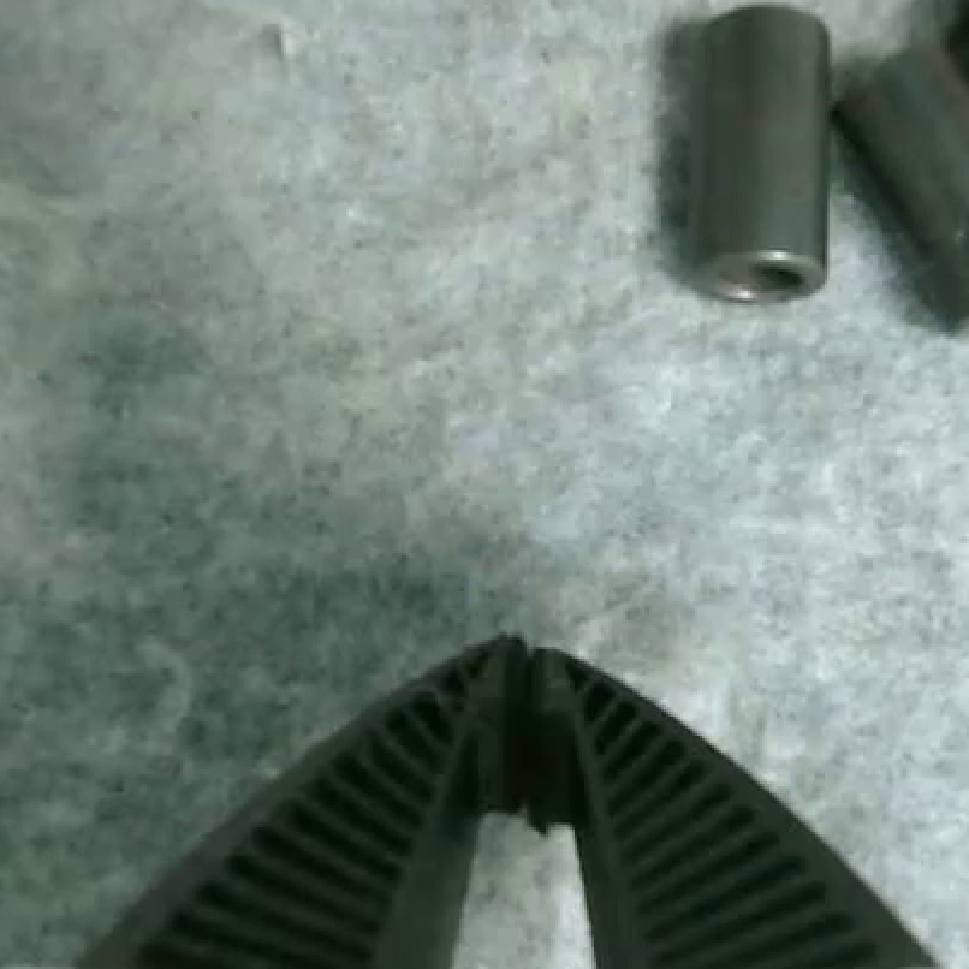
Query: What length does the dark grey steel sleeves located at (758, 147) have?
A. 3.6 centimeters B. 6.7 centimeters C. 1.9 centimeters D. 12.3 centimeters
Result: A. 3.6 centimeters
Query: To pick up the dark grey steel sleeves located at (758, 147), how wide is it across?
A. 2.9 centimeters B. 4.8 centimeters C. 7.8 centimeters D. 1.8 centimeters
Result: D. 1.8 centimeters
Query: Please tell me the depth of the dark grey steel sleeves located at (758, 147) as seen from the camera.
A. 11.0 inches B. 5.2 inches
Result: B. 5.2 inches
